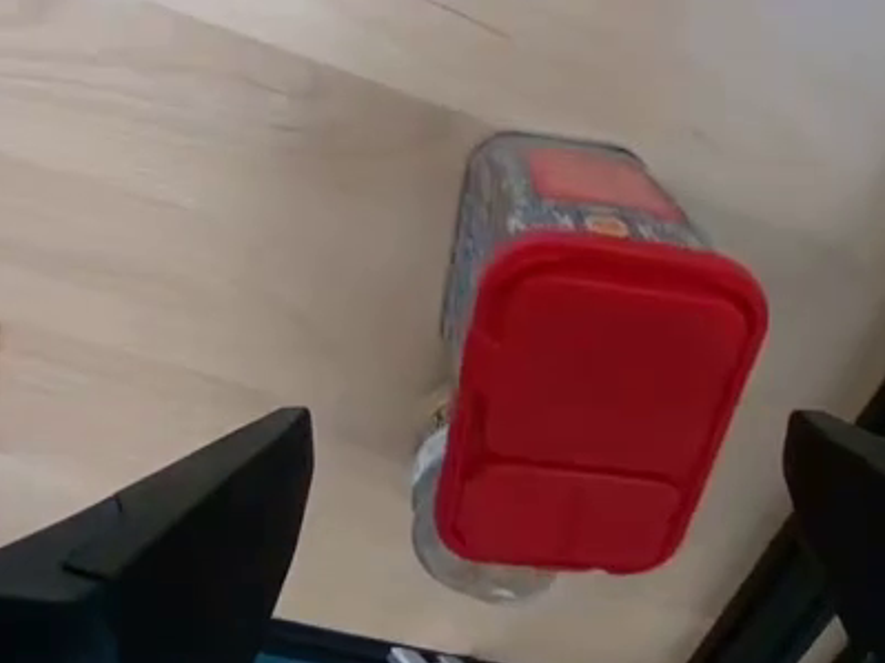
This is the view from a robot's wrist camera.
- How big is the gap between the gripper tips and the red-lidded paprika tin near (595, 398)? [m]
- 0.012 meters.
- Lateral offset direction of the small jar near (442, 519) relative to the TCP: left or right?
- Left.
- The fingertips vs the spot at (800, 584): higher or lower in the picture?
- Higher.
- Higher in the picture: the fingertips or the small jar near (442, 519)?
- The fingertips.
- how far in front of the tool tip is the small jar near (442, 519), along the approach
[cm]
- 1.1 centimeters.
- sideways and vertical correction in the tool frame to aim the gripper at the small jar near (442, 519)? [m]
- 0.017 meters to the left / 0.025 meters down.
